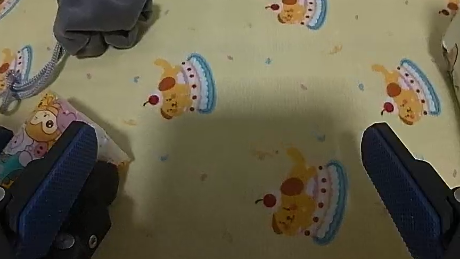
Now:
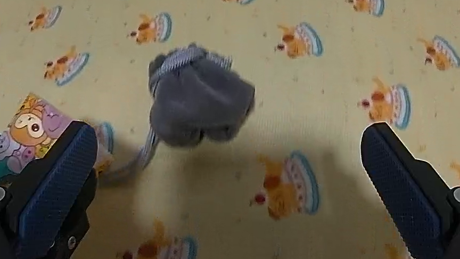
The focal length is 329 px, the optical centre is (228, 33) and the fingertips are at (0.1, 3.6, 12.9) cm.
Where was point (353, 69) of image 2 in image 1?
out of view
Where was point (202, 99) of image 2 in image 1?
[96, 4]
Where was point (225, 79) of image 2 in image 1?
out of view
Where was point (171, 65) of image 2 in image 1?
out of view
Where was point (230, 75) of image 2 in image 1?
out of view
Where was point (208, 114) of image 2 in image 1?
[104, 19]
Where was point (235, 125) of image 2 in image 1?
[134, 29]
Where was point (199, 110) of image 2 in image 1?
[93, 13]
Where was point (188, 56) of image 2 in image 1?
out of view
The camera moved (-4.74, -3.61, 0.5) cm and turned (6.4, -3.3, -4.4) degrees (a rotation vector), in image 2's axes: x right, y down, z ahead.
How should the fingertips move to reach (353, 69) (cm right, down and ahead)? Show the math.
In image 1: out of view, so can't triangulate
Depth by eye ≈ 21.7 cm
Right of the camera ≈ 8.7 cm
Down from the camera ≈ 2.5 cm
Offset = (right, down, depth) − fingertips = (8.7, 2.5, 21.7) − (0.1, 3.6, 12.9) = (8.6, -1.1, 8.8) cm
Between the fingers? no
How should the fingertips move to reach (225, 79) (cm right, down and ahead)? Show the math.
In image 1: out of view, so can't triangulate
Depth by eye ≈ 17.8 cm
Right of the camera = (x − centre x) × depth ÷ focal length = (225 − 228) × 17.8 ÷ 329 = -0.2 cm
Down from the camera = (y − centre y) × depth ÷ focal length = (79 − 33) × 17.8 ÷ 329 = 2.5 cm
Offset = (right, down, depth) − fingertips = (-0.2, 2.5, 17.8) − (0.1, 3.6, 12.9) = (-0.3, -1.1, 4.9) cm
Between the fingers? no
